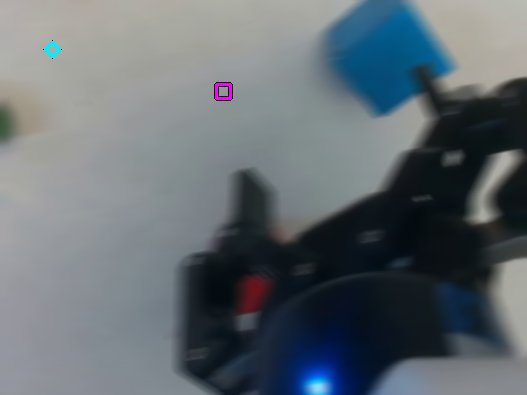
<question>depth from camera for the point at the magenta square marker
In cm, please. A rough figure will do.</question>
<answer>36</answer>
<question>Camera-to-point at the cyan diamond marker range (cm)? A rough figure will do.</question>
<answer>35</answer>
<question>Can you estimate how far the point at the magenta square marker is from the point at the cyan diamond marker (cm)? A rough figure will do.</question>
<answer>11</answer>
